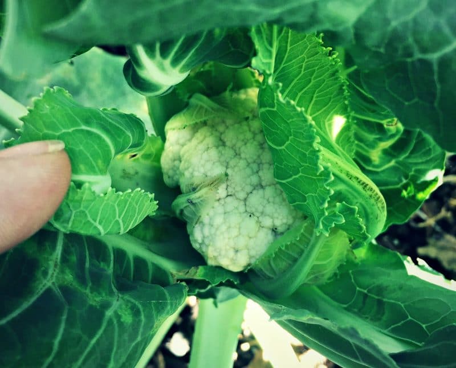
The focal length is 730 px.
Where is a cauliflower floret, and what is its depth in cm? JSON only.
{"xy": [235, 195], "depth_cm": 22.1}
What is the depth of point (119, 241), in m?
0.22
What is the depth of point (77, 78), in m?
0.29
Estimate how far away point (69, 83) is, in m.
0.29
